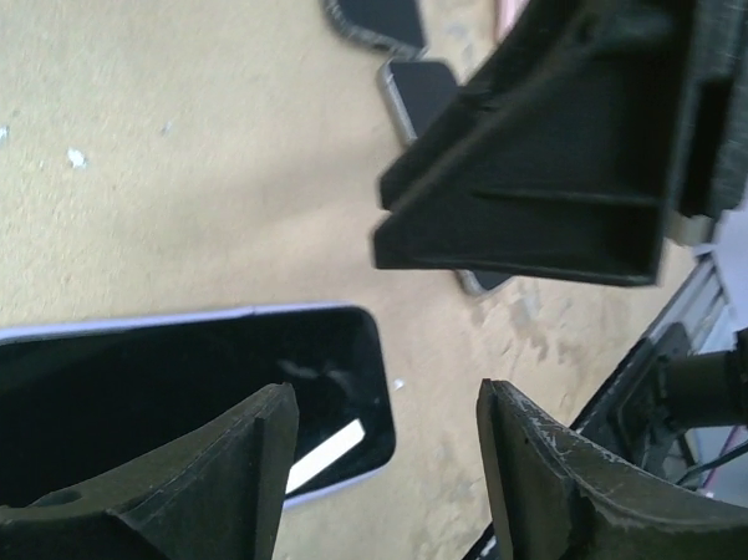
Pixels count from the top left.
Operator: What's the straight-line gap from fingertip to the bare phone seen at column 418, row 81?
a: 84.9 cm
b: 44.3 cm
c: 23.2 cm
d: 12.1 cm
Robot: c
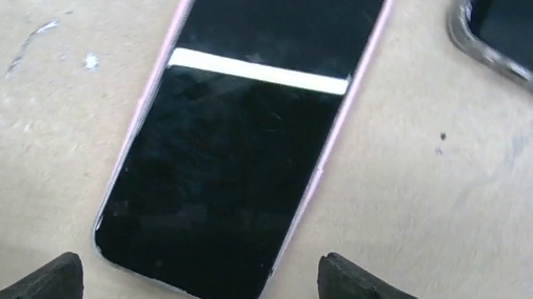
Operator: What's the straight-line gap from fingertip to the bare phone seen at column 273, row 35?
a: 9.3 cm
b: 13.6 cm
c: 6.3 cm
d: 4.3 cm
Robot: a
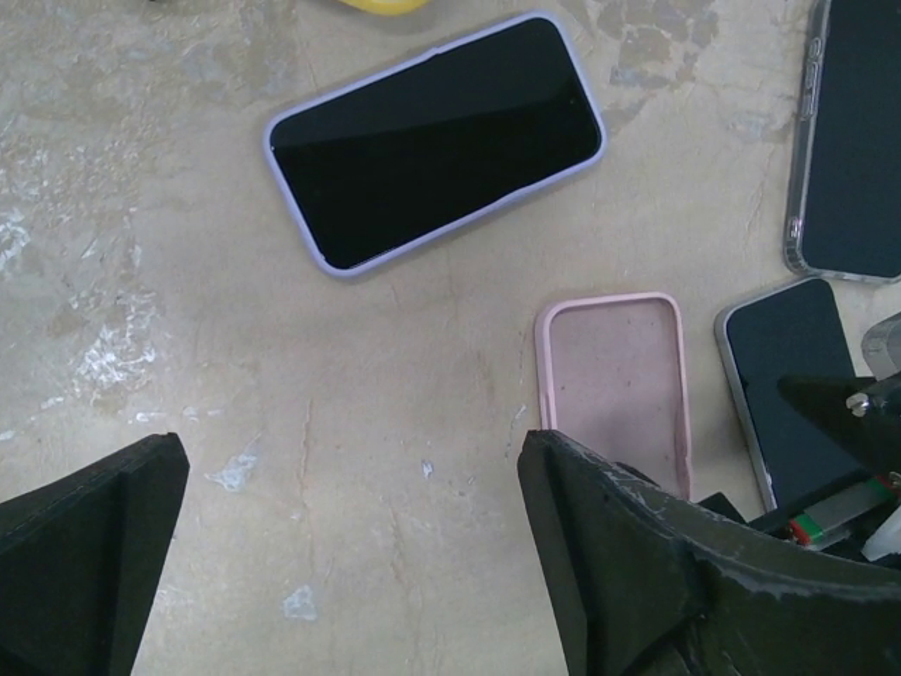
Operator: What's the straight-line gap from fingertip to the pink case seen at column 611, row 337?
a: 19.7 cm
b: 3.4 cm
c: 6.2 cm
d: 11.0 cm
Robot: a
